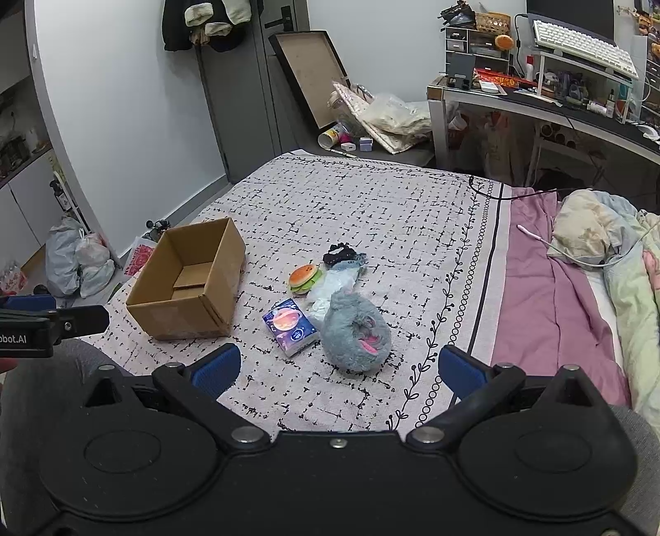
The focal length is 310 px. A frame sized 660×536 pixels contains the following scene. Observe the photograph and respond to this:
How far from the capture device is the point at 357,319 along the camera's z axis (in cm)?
36.3

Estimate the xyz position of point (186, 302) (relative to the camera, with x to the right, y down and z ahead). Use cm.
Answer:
(-21.5, 4.4, 39.6)

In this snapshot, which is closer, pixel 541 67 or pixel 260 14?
pixel 541 67

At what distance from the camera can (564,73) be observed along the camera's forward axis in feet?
2.12

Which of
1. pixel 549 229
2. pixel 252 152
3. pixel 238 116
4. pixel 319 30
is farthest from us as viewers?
pixel 252 152

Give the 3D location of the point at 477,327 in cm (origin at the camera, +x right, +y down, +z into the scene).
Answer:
(20.4, 8.3, 41.6)

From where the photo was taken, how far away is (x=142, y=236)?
1434 mm

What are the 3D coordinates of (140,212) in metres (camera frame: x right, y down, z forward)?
(-1.087, -0.327, 1.414)

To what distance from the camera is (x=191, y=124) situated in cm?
153.6

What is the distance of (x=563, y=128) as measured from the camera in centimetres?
76.3

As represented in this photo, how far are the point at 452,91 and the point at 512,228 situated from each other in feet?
1.22

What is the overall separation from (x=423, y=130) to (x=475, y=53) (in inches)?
13.68

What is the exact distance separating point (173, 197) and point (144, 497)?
1888 mm

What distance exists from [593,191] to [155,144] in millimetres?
1878

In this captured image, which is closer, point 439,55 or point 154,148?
point 439,55

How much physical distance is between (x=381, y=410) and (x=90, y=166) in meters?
1.59

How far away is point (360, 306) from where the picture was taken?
0.37 meters

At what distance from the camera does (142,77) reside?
111.1 centimetres

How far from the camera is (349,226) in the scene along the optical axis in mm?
623

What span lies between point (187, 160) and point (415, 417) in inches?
71.57

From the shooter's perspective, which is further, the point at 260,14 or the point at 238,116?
the point at 238,116

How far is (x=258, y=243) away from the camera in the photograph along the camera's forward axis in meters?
0.62

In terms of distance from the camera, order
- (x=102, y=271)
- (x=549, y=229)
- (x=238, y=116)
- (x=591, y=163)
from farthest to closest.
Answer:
(x=238, y=116) > (x=102, y=271) > (x=591, y=163) > (x=549, y=229)
